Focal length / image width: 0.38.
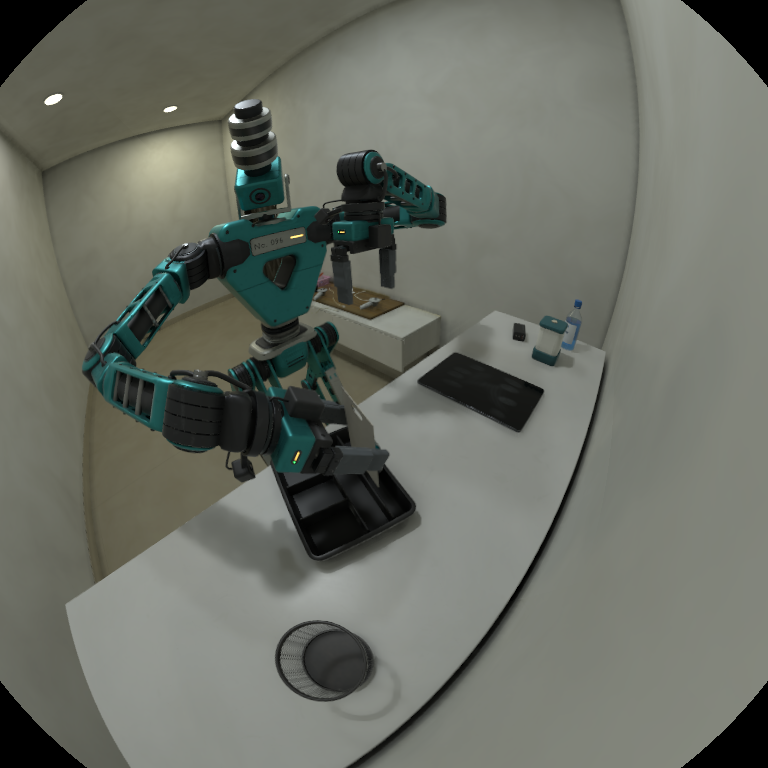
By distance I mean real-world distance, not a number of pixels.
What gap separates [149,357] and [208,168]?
2.574 meters

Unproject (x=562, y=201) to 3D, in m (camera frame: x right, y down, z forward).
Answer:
(0.816, -0.834, 0.980)

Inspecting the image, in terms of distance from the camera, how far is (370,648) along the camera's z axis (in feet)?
0.777

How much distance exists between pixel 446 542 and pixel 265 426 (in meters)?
0.278

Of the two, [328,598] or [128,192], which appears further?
[128,192]

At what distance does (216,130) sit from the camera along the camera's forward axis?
2385mm

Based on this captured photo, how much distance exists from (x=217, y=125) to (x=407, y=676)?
4.885 m

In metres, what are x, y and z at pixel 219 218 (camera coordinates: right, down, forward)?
(-2.254, -2.268, 3.122)

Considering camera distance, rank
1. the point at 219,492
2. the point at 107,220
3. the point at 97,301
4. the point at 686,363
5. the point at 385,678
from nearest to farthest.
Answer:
the point at 686,363 → the point at 385,678 → the point at 219,492 → the point at 107,220 → the point at 97,301

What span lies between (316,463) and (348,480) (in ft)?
0.543

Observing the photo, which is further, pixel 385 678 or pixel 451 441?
pixel 451 441

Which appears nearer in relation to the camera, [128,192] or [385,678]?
[385,678]

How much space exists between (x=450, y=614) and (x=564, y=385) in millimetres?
565

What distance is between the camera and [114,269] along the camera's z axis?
2312 millimetres

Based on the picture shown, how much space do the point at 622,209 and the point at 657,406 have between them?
50.56 inches

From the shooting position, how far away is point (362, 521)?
0.357 meters

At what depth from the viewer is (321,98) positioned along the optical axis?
4.693 ft

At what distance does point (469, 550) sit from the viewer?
0.338 meters

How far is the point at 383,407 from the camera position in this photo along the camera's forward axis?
0.580 metres

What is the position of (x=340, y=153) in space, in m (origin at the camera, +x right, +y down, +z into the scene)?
(-0.315, -1.668, 1.643)

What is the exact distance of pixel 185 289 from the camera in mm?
490

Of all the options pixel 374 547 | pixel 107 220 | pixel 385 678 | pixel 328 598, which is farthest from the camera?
pixel 107 220

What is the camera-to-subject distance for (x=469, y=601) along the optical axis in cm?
28.0
